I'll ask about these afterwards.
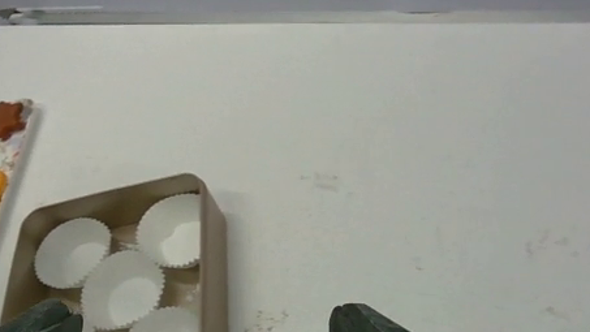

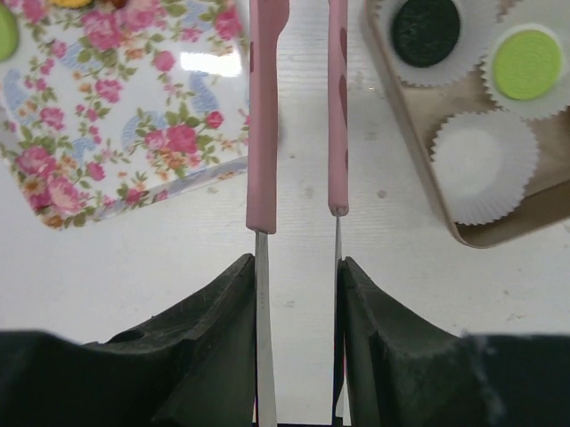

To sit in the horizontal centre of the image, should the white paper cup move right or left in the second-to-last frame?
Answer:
right
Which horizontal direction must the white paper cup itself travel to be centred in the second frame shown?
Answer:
left
